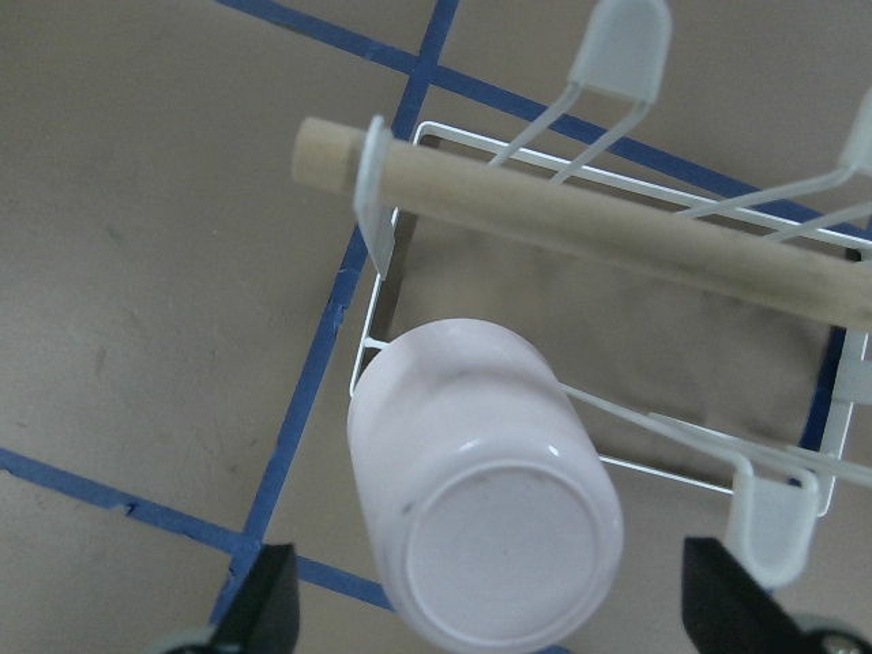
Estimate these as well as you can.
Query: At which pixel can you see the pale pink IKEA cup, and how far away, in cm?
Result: (483, 547), 14 centimetres
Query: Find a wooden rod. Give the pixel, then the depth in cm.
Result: (612, 225), 13 centimetres
